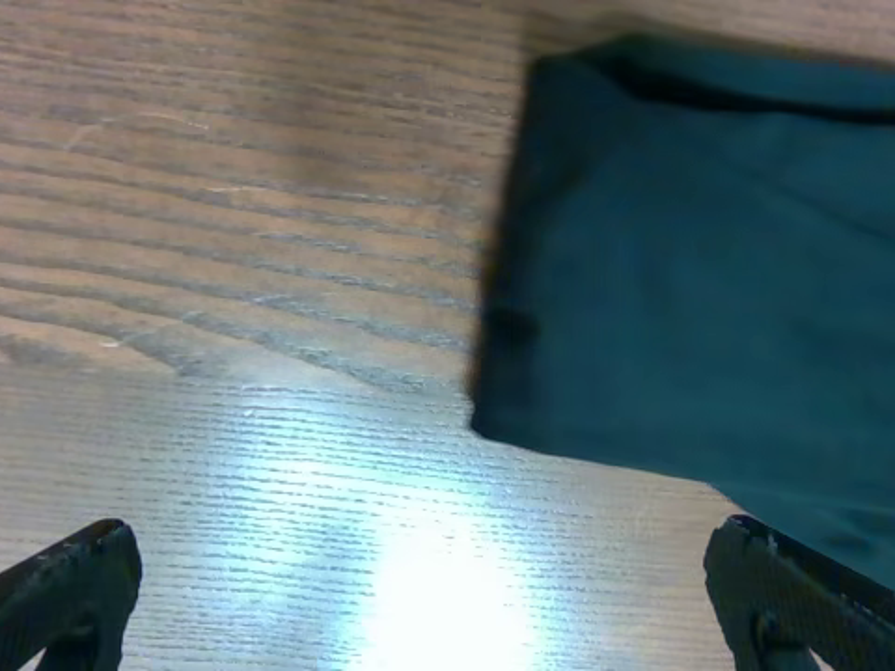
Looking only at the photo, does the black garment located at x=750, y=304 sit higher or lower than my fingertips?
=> The black garment located at x=750, y=304 is higher in the photo.
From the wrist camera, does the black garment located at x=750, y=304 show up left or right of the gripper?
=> Hmm, right.
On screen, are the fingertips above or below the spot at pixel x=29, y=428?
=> The fingertips appear below the spot at pixel x=29, y=428 in the picture.
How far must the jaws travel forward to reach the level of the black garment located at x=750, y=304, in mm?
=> It's 145 millimetres.
